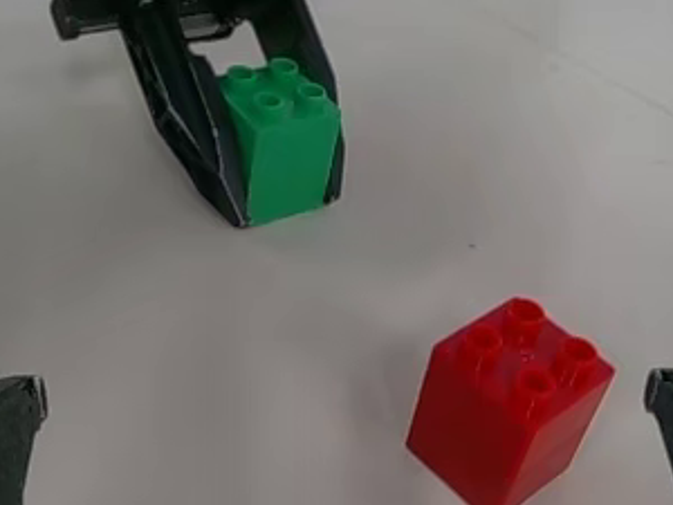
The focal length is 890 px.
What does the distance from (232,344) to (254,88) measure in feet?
0.267

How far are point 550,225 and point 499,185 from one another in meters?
0.026

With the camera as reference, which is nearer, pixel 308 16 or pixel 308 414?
pixel 308 414

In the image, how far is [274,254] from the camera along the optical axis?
282 millimetres

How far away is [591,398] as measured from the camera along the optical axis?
20.3cm

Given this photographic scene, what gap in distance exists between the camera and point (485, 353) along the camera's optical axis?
0.664 ft

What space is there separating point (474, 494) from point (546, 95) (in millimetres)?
221

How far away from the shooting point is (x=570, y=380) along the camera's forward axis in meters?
0.201

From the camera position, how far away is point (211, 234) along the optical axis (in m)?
0.287

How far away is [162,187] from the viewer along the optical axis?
30.3 cm

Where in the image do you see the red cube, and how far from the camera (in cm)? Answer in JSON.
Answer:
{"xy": [510, 400], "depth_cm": 19.7}

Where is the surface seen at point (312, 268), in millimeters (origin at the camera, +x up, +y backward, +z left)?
(-5, -279, 8)

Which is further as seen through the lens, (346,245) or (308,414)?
(346,245)

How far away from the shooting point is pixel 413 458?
0.738 ft

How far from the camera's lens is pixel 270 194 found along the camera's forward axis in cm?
28.2

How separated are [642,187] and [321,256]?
5.25 inches

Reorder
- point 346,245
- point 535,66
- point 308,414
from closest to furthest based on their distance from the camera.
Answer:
point 308,414, point 346,245, point 535,66

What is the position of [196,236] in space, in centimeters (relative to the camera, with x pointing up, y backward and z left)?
(0.5, -28.5, 4.5)
